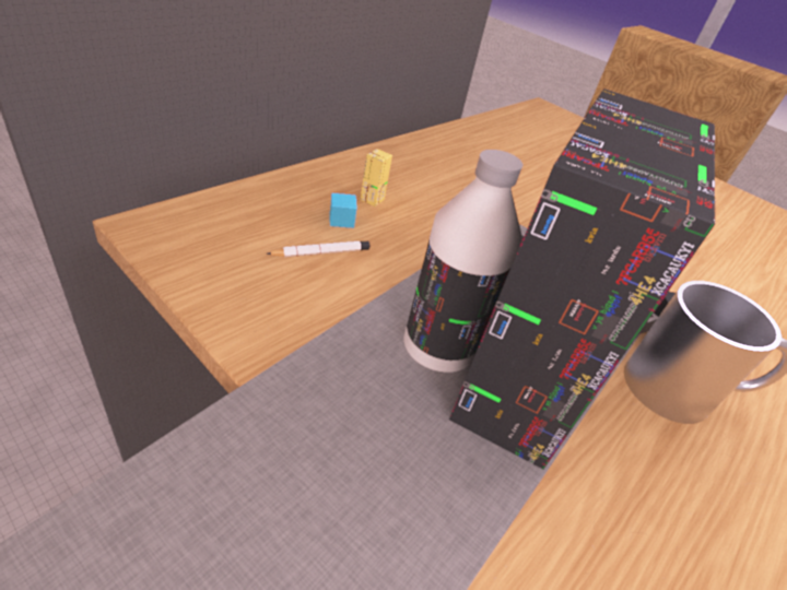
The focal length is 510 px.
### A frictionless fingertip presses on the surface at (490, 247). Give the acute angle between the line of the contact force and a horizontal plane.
30 deg

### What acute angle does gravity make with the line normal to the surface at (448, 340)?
90 deg

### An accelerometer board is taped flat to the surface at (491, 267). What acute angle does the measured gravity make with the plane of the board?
0 deg

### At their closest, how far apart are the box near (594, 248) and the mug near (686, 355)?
4.2 cm

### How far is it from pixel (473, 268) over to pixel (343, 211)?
24.0 cm

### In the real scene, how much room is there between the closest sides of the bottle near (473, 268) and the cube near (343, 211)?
15.4 cm

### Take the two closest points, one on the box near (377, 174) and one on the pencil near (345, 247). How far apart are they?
8.4 cm

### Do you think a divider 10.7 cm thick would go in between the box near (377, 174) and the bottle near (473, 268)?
yes

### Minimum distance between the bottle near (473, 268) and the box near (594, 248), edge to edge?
0.5 cm

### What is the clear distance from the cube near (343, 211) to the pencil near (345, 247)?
3.4 cm

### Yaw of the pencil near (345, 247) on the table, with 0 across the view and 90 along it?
20 deg

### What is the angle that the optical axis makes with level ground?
41 deg

